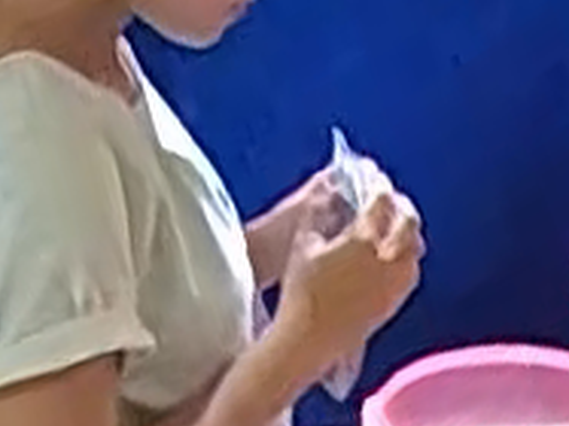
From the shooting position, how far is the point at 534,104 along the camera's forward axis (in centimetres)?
138.5

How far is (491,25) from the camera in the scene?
1.33 metres

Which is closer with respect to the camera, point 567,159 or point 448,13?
point 448,13

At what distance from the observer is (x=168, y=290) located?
41.88 inches

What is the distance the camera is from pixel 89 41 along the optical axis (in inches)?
48.64

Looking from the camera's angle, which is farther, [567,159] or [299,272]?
[567,159]

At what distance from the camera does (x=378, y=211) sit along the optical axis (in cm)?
115.7

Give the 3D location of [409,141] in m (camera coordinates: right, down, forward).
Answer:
(0.092, -0.053, 1.321)

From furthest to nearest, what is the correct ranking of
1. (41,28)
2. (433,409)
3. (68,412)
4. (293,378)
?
1. (433,409)
2. (41,28)
3. (293,378)
4. (68,412)

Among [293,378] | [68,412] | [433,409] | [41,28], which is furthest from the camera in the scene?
[433,409]

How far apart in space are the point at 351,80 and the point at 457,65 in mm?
102

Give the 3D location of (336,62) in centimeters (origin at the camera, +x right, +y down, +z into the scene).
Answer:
(3.5, -10.3, 122.0)

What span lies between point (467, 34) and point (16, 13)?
31.9 cm

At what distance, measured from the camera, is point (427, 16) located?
4.095 feet

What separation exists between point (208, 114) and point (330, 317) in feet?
0.60

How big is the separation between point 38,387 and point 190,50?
267 mm

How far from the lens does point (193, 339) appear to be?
3.610 ft

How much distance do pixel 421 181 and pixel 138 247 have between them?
36.6cm

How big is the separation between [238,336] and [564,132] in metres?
0.41

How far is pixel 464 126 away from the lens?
1.34 metres

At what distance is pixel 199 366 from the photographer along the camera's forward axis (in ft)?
3.67

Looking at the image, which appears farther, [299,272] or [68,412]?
[299,272]

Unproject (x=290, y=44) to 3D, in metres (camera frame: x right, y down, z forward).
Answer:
(0.004, -0.112, 1.186)
